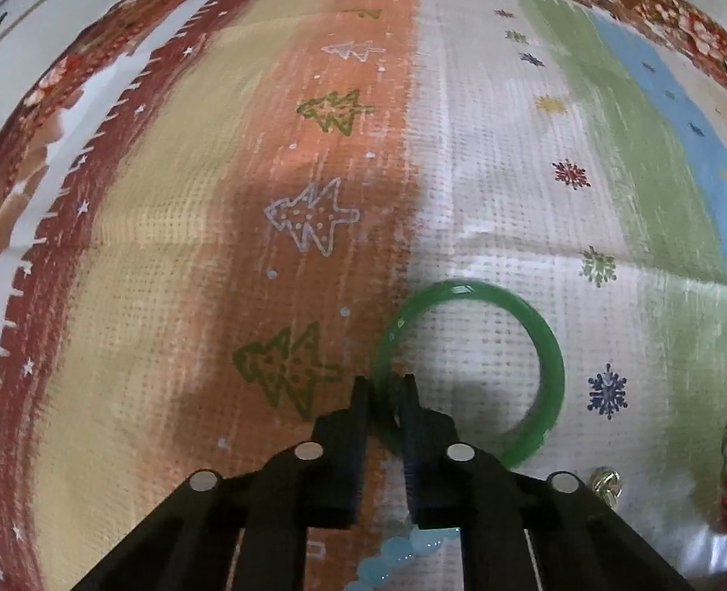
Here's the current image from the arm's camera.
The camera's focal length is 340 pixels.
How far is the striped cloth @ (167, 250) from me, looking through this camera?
6 inches
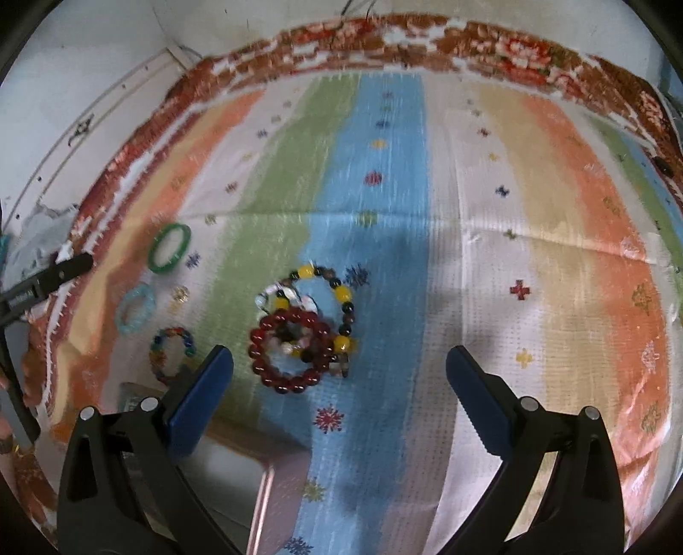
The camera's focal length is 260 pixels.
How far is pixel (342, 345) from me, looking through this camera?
8 inches
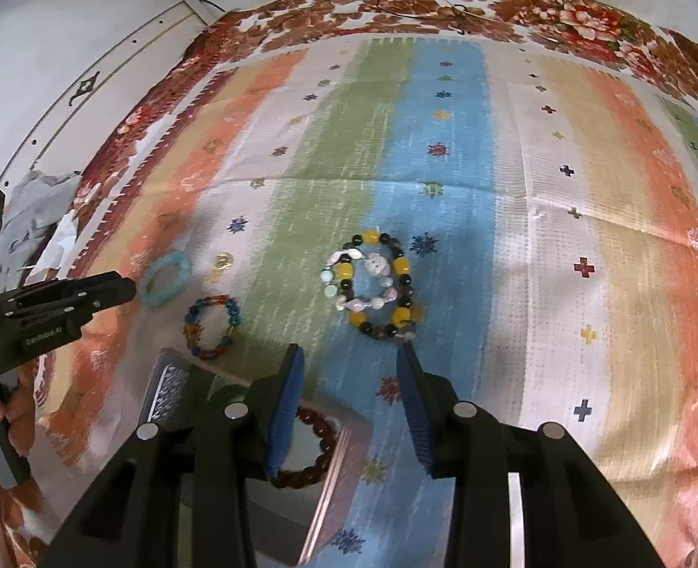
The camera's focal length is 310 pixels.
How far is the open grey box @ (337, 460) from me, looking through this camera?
5 inches
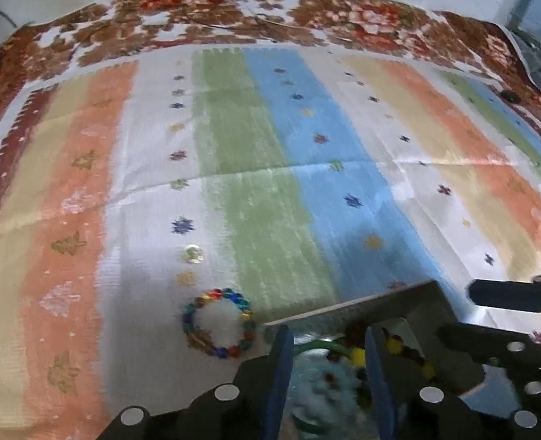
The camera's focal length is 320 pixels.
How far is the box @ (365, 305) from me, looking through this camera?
8 inches
